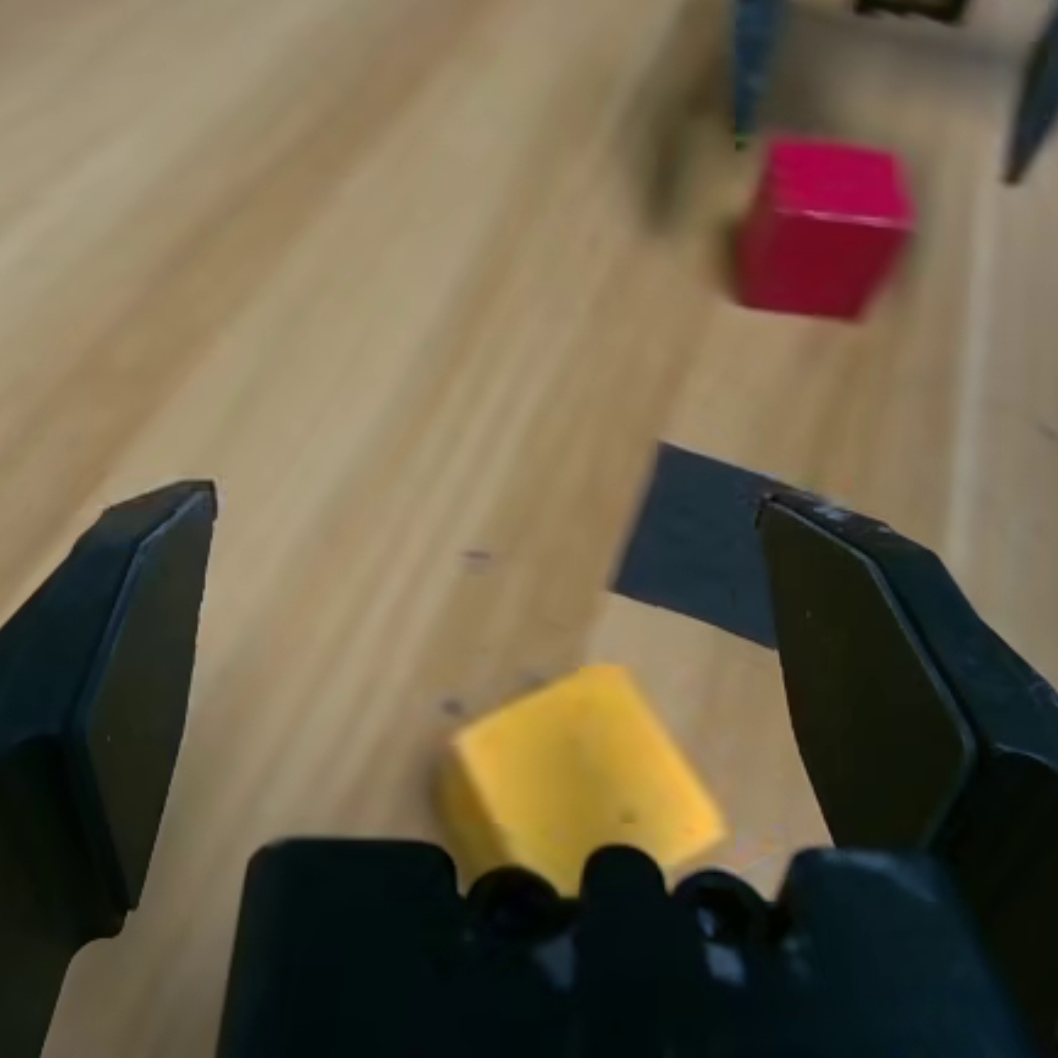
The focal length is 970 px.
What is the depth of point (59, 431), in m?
0.282
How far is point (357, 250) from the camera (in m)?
0.338
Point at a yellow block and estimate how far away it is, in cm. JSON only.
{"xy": [572, 770], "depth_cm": 18.1}
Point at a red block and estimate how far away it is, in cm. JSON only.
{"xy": [827, 228], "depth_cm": 29.3}
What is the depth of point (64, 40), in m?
0.428
